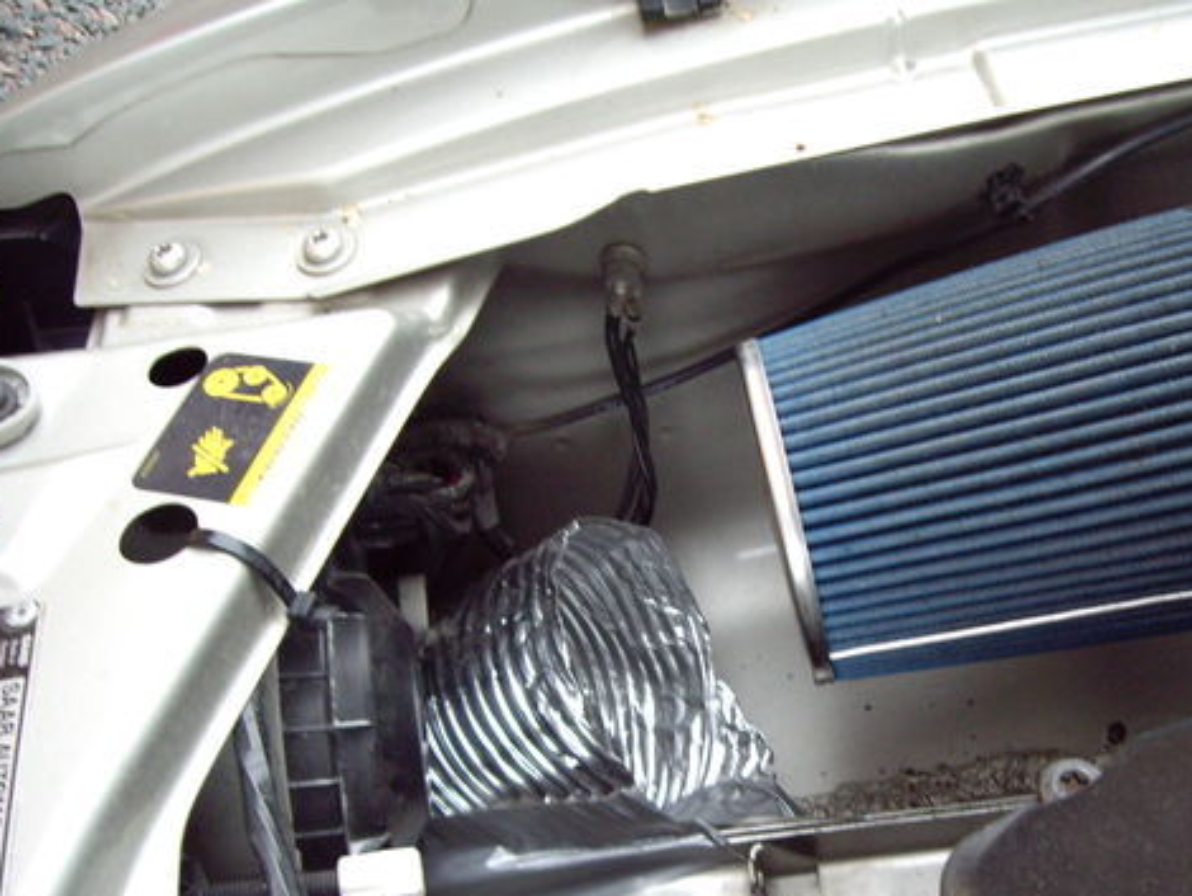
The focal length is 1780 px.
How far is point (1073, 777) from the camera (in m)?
0.581
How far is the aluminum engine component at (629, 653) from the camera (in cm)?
62.5
